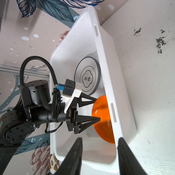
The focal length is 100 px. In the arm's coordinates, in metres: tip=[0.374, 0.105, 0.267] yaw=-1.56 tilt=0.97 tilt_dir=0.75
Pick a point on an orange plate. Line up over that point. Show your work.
Orange plate: at (103, 121)
Going straight down, the gripper lands at: (162, 118)
Offset right in the picture: about -0.194 m
Offset up in the picture: about -0.020 m
Picture right, in the arm's axes = (cos(yaw), sin(yaw)) = (cos(-1.56), sin(-1.56)) = (0.011, -1.000)
Picture up, in the arm's axes = (-sin(yaw), cos(yaw)) = (1.000, 0.011)
Move = offset right * picture right + offset up * picture up = -0.194 * (0.011, -1.000) + (-0.020) * (1.000, 0.011) = (-0.022, 0.194) m
Goal = tip + move = (0.374, 0.105) + (-0.022, 0.194) = (0.352, 0.299) m
Distance to move = sqrt((-0.022)^2 + 0.194^2) = 0.195 m
Already lined up (within 0.02 m)? 0.195 >= 0.02, so no
